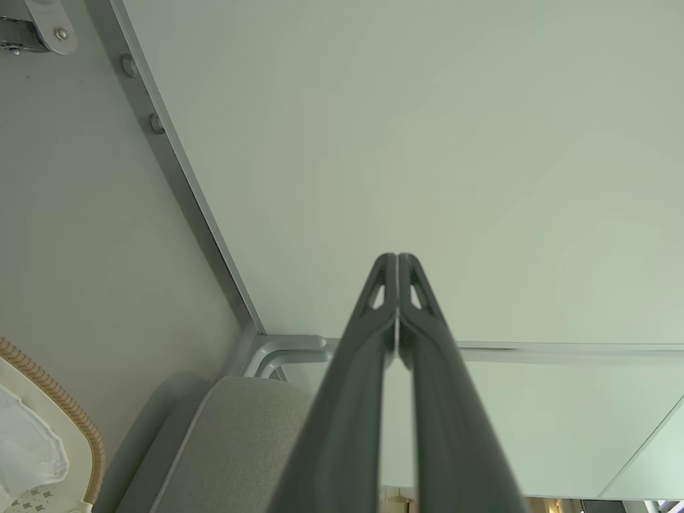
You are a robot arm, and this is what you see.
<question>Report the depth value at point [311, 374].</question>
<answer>About 102.1 cm.</answer>
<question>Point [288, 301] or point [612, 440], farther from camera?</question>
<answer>Point [612, 440].</answer>
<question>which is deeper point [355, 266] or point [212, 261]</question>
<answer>Point [212, 261].</answer>
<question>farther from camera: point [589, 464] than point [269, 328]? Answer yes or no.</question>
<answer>Yes.</answer>
